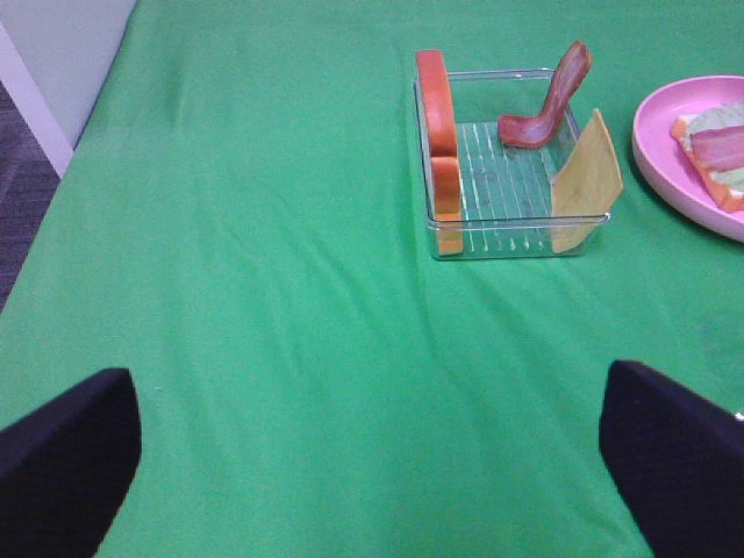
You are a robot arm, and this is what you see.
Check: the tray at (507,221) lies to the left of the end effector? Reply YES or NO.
NO
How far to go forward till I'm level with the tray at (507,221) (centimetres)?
30.0 cm
